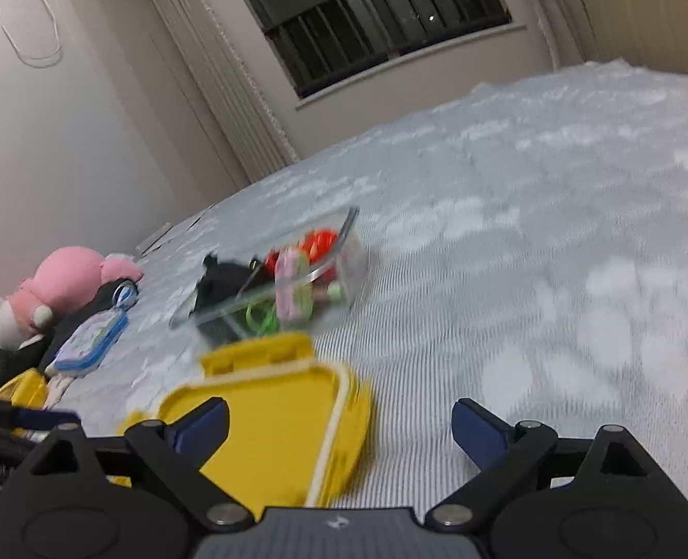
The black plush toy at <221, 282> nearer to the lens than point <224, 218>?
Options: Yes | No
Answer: Yes
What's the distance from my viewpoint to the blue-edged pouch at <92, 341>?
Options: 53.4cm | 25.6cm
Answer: 53.4cm
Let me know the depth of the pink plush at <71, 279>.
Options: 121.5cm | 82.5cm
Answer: 82.5cm
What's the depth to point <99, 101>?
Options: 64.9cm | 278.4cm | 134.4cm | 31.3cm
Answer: 134.4cm
